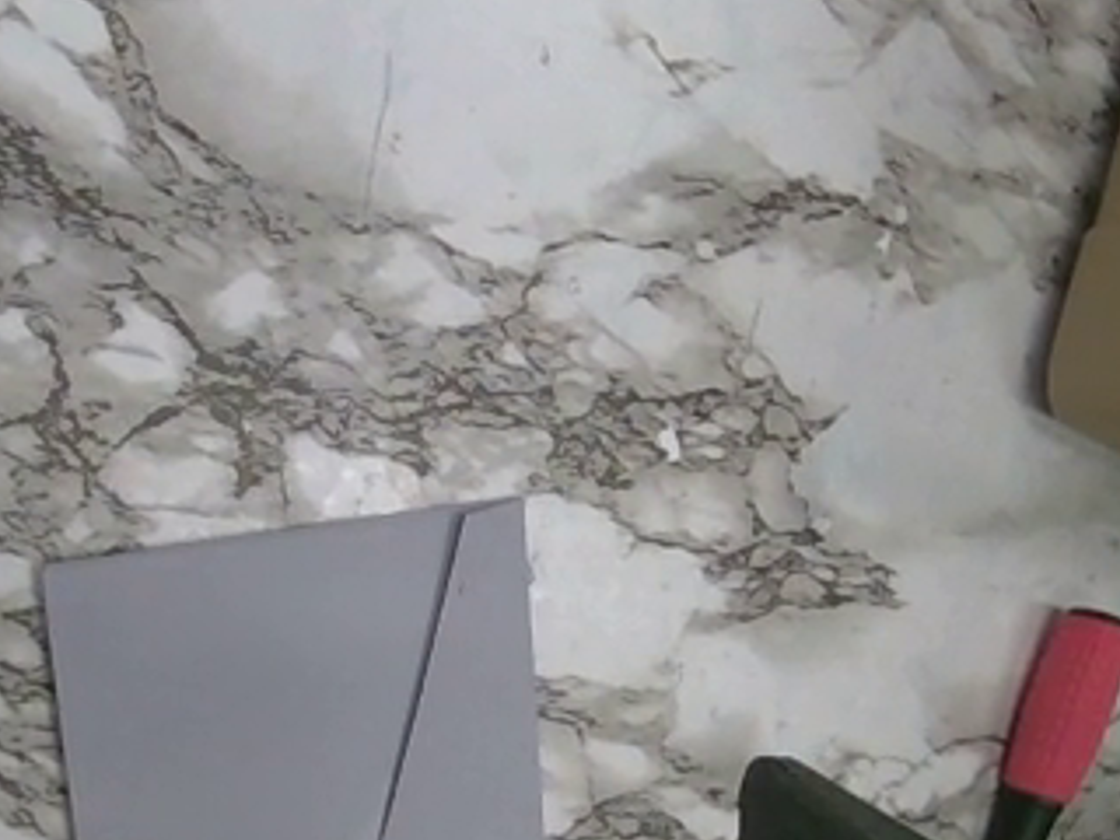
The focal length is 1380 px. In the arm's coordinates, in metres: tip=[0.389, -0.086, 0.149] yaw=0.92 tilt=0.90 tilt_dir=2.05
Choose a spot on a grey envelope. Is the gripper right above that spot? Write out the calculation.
Grey envelope: pixel (299, 712)
Spot straight below the gripper: (29, 659)
Gap right in the image ≈ 0.057 m
Gap up in the image ≈ -0.015 m
Image right, in the arm's axes = (cos(yaw), sin(yaw)) = (cos(0.92), sin(0.92)) = (0.606, 0.796)
Image up, in the arm's axes = (-sin(yaw), cos(yaw)) = (-0.796, 0.606)
Move = gap right × image right + gap up × image up = 0.057 × (0.606, 0.796) + (-0.015) × (-0.796, 0.606) = (0.046, 0.036) m
New position = tip + move = (0.389, -0.086) + (0.046, 0.036) = (0.435, -0.050) m
Distance to move = √(0.046² + 0.036²) = 0.058 m
Lined up (within 0.02 m)? 0.058 ≥ 0.02, so no
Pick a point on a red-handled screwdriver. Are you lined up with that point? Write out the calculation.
Red-handled screwdriver: pixel (1069, 694)
Spot straight below the gripper: (29, 659)
Gap right in the image ≈ 0.288 m
Gap up in the image ≈ -0.025 m
Image right, in the arm's axes = (cos(yaw), sin(yaw)) = (cos(0.92), sin(0.92)) = (0.606, 0.796)
Image up, in the arm's axes = (-sin(yaw), cos(yaw)) = (-0.796, 0.606)
Move = gap right × image right + gap up × image up = 0.288 × (0.606, 0.796) + (-0.025) × (-0.796, 0.606) = (0.194, 0.214) m
New position = tip + move = (0.389, -0.086) + (0.194, 0.214) = (0.583, 0.128) m
Distance to move = √(0.194² + 0.214²) = 0.289 m
Lined up (within 0.02 m)? 0.289 ≥ 0.02, so no
